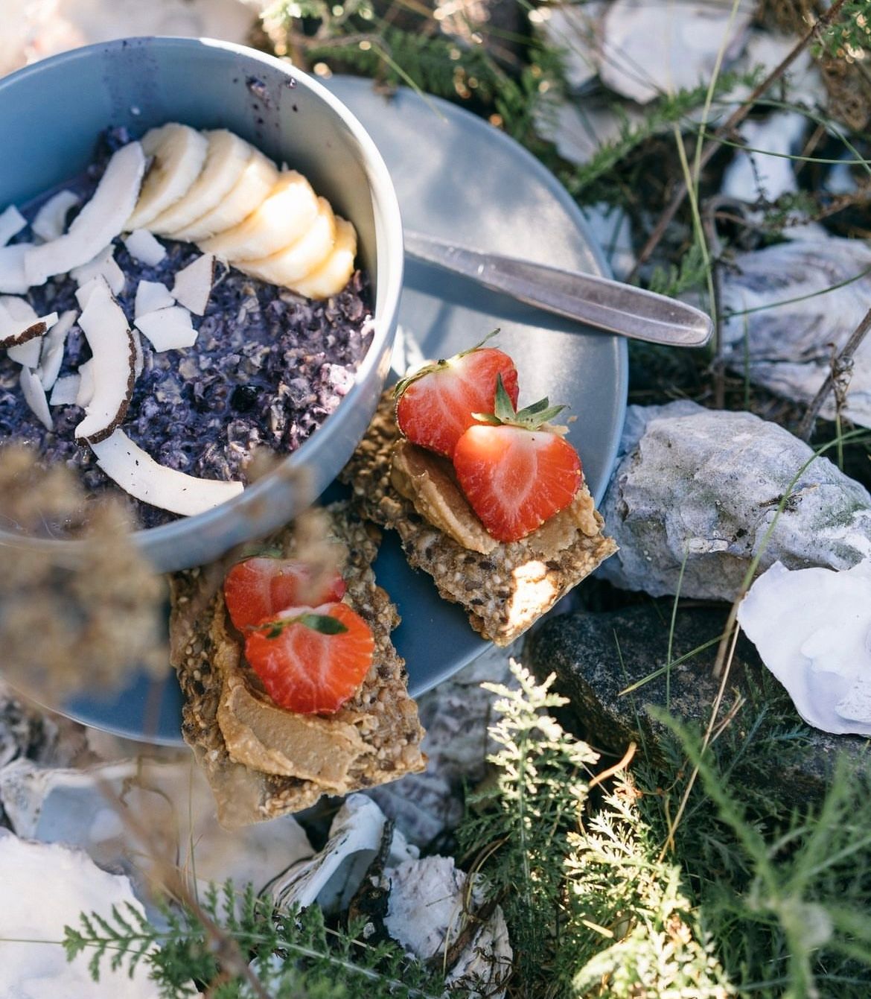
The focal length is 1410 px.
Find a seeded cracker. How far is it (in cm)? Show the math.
Position in the image: (317, 737)
Endpoints: (278, 539), (320, 794)
Size in pixels = √((320 - 278)² + (794 - 539)²) = 258 px
Actual size ≈ 8.1 cm
Distance from the camera = focal length × actual size / size in pixels = 1410 × 8.1 / 258 = 44.3 cm
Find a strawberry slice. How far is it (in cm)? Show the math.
Position in the image: (516, 468)
Endpoints: (499, 383), (516, 541)
Size in pixels = √((516 - 499)² + (541 - 383)²) = 159 px
Actual size ≈ 4.9 cm
Distance from the camera = focal length × actual size / size in pixels = 1410 × 4.9 / 159 = 43.5 cm
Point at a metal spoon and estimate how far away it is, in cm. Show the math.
Position in the image: (572, 295)
Endpoints: (408, 243), (710, 337)
Size in pixels = √((710 - 408)² + (337 - 243)²) = 316 px
Actual size ≈ 10.6 cm
Distance from the camera = focal length × actual size / size in pixels = 1410 × 10.6 / 316 = 47.3 cm
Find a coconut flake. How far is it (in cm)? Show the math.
Position in the image: (106, 366)
Endpoints: (102, 439), (108, 290)
Size in pixels = √((108 - 102)² + (439 - 290)²) = 149 px
Actual size ≈ 4.7 cm
Distance from the camera = focal length × actual size / size in pixels = 1410 × 4.7 / 149 = 44.5 cm
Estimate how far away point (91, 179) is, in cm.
47.5
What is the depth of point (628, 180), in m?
0.578
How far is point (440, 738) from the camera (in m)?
0.524
